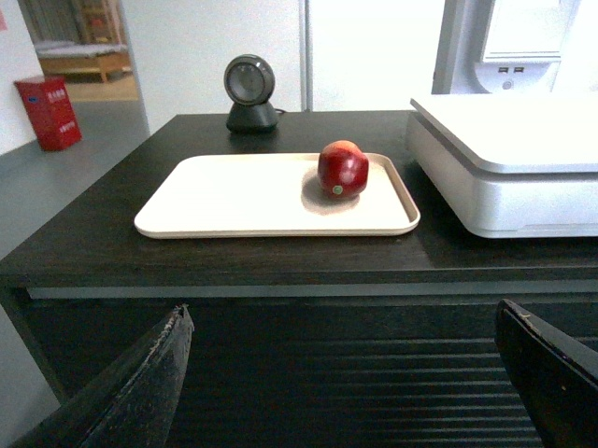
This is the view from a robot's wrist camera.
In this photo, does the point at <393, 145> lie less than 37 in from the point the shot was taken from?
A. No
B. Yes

B

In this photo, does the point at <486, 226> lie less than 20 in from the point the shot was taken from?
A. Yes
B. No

A

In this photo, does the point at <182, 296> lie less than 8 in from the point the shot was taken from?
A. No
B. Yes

A

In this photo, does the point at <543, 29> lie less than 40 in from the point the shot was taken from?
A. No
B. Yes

B

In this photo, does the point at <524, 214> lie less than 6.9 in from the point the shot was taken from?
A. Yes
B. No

B

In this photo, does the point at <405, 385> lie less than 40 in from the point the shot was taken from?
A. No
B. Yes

B

